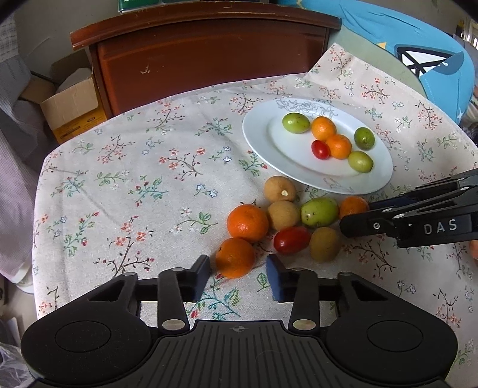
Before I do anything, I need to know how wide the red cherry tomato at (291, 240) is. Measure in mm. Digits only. 20
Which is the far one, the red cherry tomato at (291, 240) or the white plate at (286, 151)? white plate
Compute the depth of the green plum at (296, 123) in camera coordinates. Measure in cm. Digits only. 25.7
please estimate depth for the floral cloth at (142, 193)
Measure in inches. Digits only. 8.2
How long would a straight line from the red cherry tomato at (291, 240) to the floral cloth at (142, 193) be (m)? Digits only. 0.149
